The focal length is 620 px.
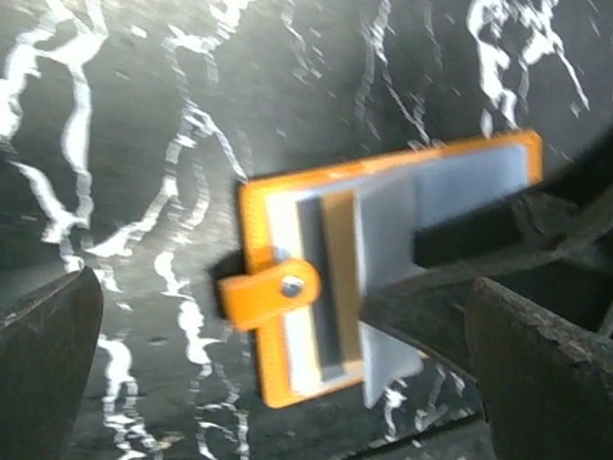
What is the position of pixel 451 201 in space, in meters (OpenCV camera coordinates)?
(0.069, -0.014, 0.297)

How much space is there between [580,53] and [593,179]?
4.15 inches

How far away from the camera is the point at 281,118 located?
261 mm

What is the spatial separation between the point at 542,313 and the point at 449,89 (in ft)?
0.648

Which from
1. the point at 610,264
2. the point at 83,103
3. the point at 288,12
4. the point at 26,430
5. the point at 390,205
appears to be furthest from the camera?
the point at 390,205

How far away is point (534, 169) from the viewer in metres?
0.318

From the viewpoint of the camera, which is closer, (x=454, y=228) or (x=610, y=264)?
(x=610, y=264)

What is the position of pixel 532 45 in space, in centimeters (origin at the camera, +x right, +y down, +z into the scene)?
(11.3, -9.2, 30.8)

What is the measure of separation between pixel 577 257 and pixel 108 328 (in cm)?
17.6

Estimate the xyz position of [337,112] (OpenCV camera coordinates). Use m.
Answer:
(0.014, -0.052, 0.271)

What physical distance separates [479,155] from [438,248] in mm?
52

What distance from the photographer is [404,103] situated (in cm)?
28.5

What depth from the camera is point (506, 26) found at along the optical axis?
0.299 m

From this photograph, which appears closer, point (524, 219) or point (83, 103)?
point (83, 103)

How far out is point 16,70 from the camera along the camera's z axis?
0.215 m

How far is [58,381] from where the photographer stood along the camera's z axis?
119mm

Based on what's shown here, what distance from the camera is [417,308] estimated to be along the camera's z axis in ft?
0.778

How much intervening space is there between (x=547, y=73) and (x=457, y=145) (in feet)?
0.215

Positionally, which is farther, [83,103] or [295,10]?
[295,10]

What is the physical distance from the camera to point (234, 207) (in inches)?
10.24

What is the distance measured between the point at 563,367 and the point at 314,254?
178 millimetres

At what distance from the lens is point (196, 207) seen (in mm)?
254

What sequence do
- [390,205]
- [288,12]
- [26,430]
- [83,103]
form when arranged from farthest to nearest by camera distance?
[390,205], [288,12], [83,103], [26,430]
